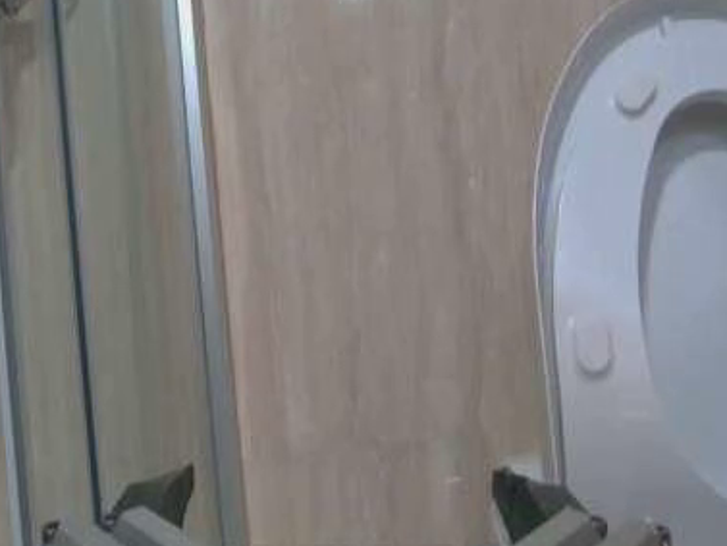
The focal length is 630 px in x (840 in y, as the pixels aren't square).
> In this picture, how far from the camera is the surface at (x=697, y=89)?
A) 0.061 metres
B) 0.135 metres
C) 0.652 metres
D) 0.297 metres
C
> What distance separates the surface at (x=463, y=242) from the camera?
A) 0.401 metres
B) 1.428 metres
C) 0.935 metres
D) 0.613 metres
C
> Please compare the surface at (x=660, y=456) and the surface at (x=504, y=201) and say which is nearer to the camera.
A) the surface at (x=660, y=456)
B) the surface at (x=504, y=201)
A
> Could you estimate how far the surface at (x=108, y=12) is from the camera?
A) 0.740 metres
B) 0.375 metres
A
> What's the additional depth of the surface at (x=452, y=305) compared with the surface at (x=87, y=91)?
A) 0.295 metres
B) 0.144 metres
A
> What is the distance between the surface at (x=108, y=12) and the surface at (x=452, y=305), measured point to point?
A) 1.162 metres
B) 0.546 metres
B
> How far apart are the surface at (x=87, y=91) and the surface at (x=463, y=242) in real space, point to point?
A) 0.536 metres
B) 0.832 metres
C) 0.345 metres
A
